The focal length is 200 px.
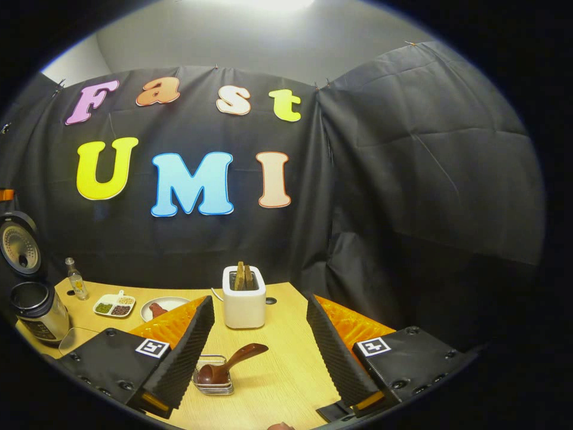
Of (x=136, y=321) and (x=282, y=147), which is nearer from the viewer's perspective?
(x=136, y=321)

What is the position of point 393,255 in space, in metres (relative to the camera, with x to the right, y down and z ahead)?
(0.443, 0.182, 0.677)

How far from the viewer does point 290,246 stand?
950mm

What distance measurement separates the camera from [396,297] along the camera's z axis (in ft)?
2.06

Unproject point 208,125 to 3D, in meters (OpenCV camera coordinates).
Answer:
(-0.344, -0.475, 0.738)

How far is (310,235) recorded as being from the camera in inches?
37.61

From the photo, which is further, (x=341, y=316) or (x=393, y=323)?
(x=393, y=323)

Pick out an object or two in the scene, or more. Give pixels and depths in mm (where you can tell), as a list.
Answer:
- white toaster [244, 303]: 463 mm
- small clear dish [76, 339]

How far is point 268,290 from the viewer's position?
2.477 ft

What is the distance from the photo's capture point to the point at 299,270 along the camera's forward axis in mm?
950

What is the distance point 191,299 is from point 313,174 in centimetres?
86.8

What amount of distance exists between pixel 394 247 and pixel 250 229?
0.64m

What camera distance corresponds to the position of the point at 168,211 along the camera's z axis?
67.9 centimetres

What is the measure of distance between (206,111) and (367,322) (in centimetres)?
99.0

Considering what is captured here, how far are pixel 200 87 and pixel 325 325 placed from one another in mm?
1091

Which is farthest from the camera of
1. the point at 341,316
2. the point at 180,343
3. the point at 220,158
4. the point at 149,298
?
the point at 220,158

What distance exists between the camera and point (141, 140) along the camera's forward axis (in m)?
0.59

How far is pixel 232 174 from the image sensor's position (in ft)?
2.63
